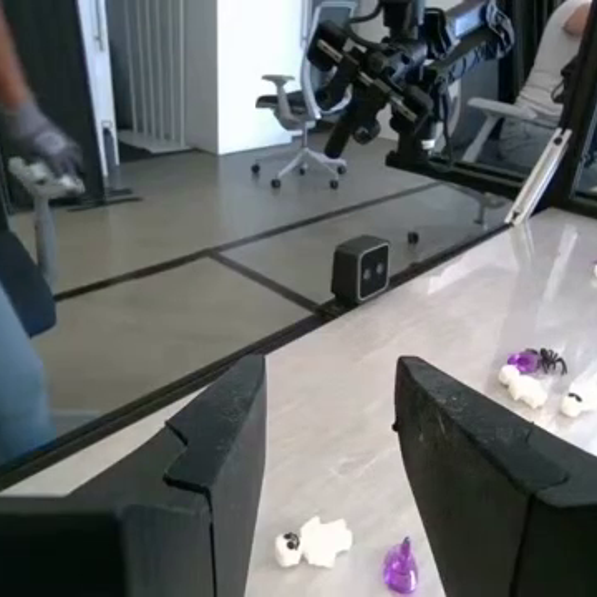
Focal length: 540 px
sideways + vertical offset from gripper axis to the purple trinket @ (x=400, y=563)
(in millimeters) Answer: 36 mm right, 135 mm down.
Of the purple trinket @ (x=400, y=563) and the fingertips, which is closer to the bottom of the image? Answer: The purple trinket @ (x=400, y=563).
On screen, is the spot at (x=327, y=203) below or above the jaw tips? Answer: Above.
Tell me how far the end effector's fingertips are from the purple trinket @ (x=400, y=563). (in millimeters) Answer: 162 mm.
